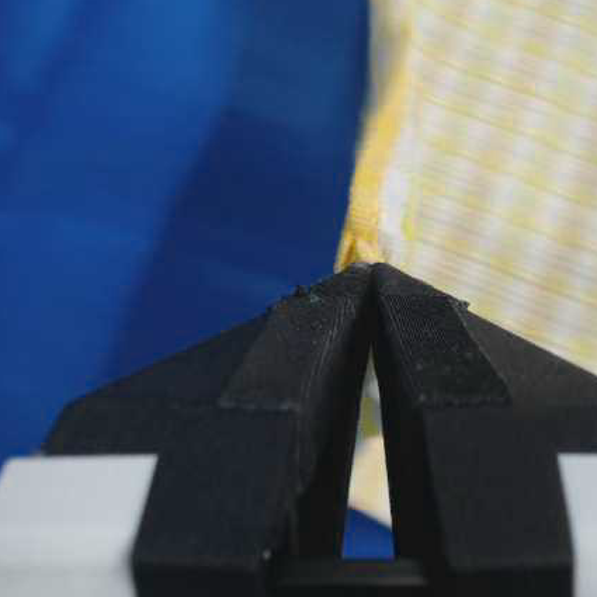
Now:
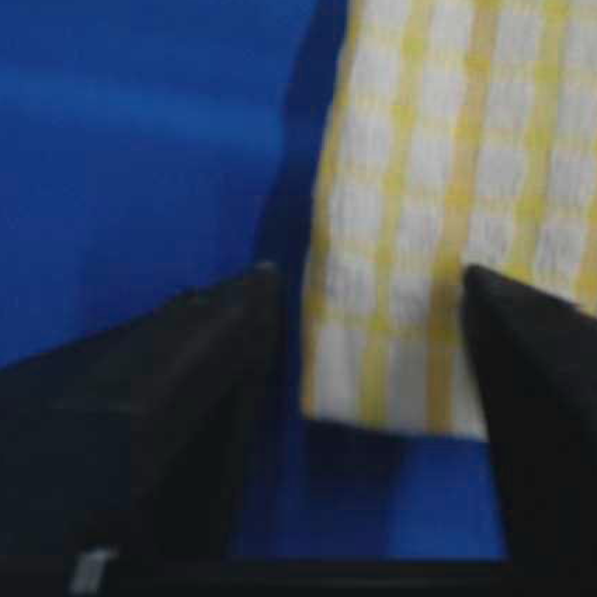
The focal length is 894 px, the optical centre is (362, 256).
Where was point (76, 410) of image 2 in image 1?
on the gripper
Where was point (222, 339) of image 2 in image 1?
on the gripper
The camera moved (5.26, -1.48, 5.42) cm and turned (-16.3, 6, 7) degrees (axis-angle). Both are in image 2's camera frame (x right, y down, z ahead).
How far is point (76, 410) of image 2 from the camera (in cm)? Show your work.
In image 1: it moves with the camera, so can't triangulate
Depth by eye ≈ 10.3 cm
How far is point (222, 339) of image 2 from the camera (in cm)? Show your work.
In image 1: it moves with the camera, so can't triangulate
Depth by eye ≈ 13.6 cm
